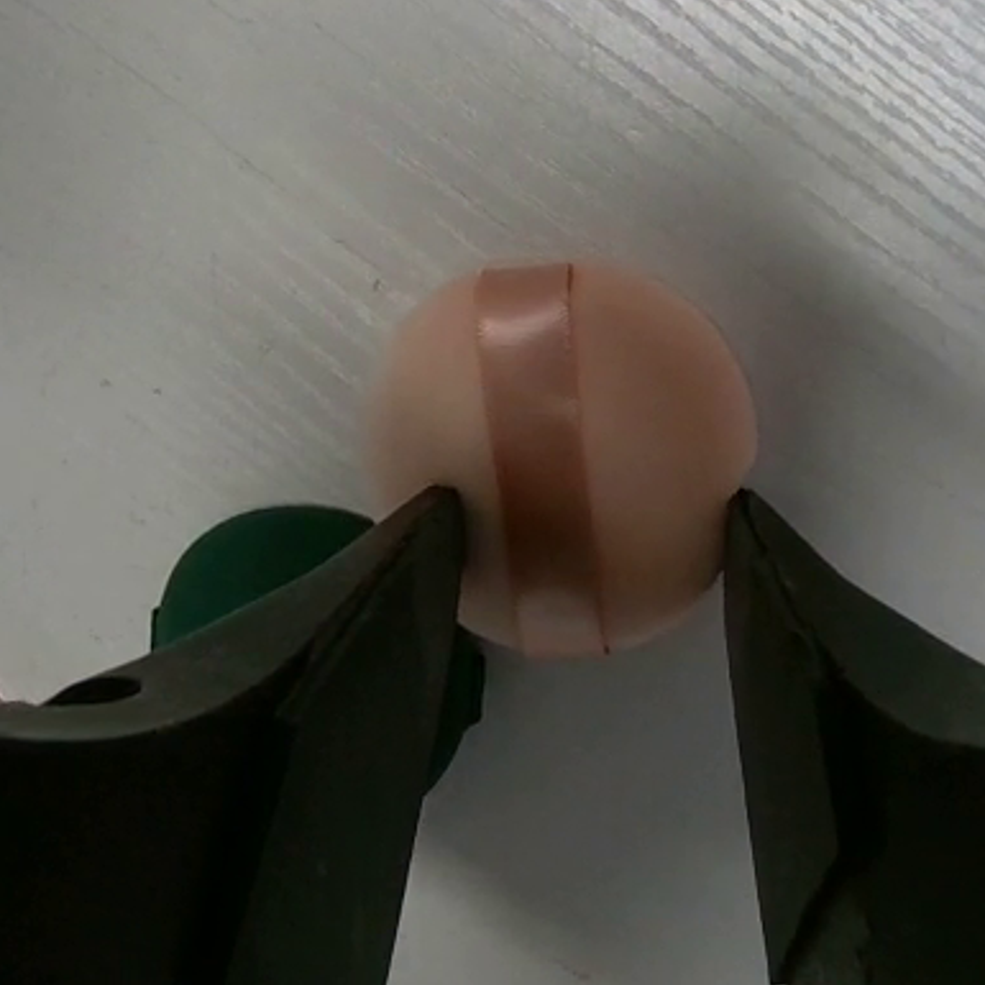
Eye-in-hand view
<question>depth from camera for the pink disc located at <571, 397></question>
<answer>Approximately 13.4 cm.</answer>
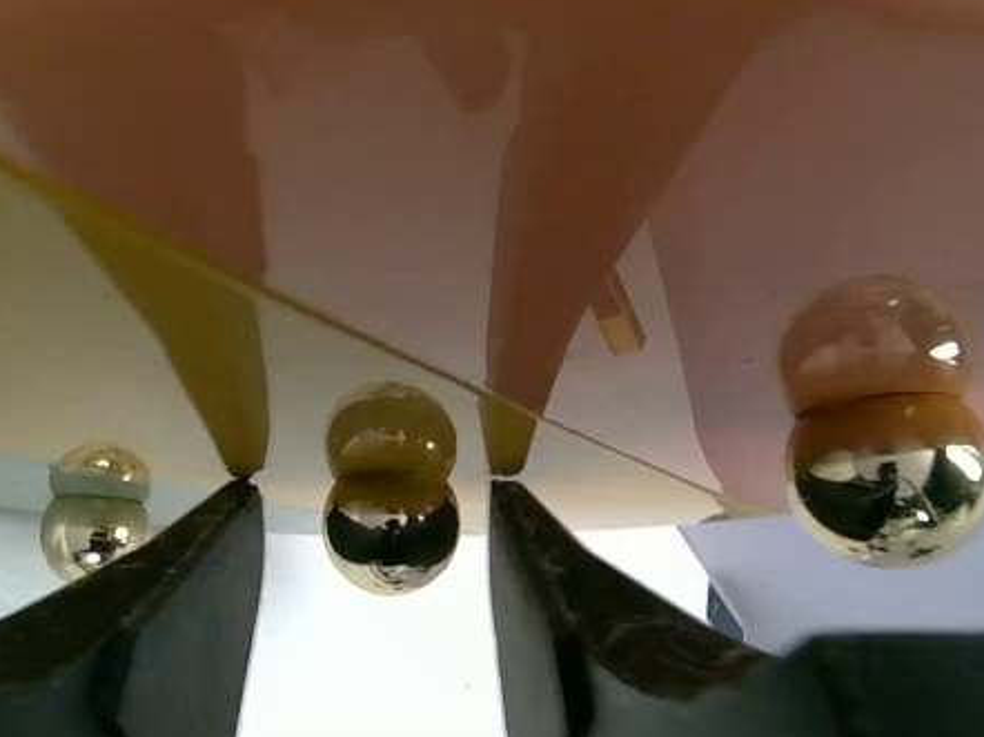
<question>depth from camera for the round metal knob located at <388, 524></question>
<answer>Approximately 14.1 cm.</answer>
